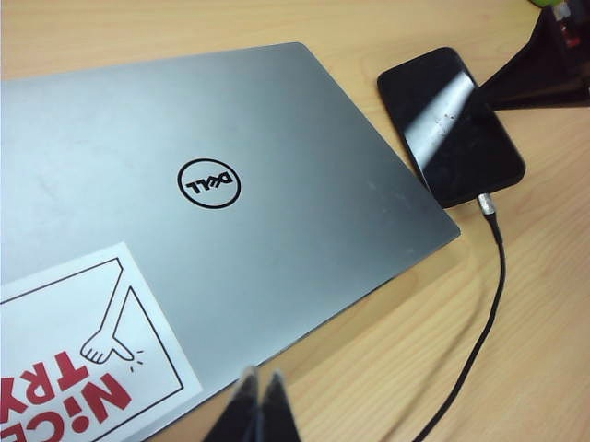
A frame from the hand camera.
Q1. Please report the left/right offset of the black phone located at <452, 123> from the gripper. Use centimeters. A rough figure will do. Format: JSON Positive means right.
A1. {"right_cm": 14}

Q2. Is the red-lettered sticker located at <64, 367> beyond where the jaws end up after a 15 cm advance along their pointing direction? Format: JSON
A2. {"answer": false}

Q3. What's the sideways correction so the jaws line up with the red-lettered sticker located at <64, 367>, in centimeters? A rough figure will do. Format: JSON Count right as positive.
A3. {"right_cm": -10}

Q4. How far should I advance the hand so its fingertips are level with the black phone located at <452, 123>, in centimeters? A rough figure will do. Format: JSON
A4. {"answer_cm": 31}

